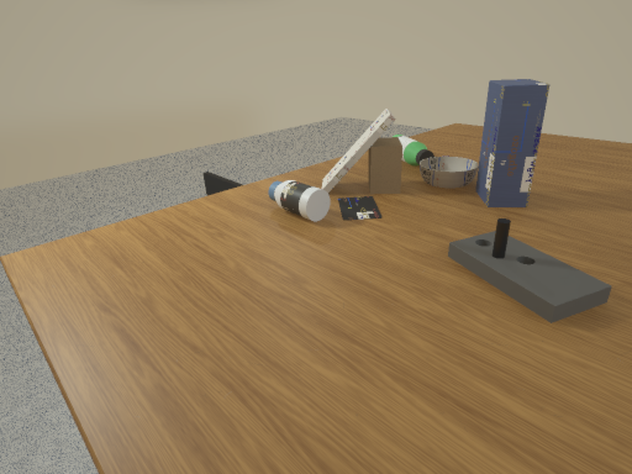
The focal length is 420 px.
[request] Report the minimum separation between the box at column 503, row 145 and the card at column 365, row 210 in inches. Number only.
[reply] 5.9
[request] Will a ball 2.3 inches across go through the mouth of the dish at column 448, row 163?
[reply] yep
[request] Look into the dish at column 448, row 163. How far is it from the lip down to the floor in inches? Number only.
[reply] 0.9
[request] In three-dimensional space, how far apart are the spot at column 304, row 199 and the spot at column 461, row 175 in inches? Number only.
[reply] 10.3
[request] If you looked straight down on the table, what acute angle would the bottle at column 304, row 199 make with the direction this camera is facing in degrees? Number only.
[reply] 42
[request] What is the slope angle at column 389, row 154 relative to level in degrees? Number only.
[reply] 90
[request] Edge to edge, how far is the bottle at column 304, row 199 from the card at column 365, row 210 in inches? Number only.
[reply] 0.8
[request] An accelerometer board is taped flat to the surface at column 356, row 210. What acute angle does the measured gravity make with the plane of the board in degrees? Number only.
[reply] 90
